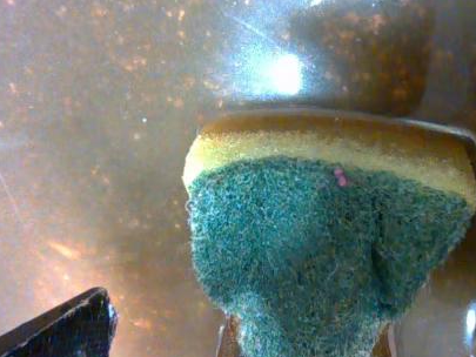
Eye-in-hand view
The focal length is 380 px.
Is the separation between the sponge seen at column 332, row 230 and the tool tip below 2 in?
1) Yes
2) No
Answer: 1
